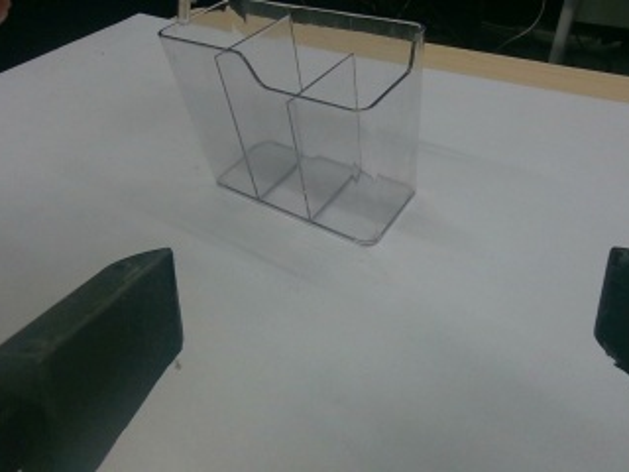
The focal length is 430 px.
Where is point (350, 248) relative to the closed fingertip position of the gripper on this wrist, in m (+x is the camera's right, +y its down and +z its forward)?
(0.003, 0.001, 0.130)

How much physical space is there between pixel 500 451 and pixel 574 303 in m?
0.08

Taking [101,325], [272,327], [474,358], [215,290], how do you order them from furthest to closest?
1. [215,290]
2. [272,327]
3. [474,358]
4. [101,325]

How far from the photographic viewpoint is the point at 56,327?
0.06 m

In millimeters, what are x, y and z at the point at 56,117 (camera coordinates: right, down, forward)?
(-233, -108, 403)

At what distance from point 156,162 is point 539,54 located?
1.72 m

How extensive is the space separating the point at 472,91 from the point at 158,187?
257 mm

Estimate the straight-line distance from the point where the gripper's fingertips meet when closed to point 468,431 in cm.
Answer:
9.9

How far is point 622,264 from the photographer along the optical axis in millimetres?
73

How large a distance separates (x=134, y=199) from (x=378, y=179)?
178mm

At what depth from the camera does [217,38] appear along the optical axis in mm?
251

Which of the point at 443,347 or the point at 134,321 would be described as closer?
the point at 134,321

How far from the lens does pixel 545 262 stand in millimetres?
215

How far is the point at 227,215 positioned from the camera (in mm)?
277

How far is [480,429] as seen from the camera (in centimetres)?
16.4

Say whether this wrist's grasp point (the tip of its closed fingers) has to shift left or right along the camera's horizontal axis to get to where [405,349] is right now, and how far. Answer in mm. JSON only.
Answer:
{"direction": "right", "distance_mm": 25}

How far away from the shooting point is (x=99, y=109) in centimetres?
40.3

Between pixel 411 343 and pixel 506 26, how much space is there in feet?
6.17

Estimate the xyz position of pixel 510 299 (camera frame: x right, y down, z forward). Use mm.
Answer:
(96, 31, 203)

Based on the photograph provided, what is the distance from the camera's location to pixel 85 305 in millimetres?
67

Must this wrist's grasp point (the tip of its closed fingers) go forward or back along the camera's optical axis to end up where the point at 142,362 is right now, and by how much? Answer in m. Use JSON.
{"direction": "back", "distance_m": 0.035}

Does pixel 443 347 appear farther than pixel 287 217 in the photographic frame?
No

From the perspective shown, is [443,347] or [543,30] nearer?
[443,347]

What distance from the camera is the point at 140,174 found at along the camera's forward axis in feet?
1.06

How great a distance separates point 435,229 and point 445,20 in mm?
1748

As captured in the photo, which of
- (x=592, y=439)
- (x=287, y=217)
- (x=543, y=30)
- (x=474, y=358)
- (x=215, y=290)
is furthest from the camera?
(x=543, y=30)

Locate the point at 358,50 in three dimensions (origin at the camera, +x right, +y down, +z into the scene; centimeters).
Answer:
(2.4, -10.0, 22.7)
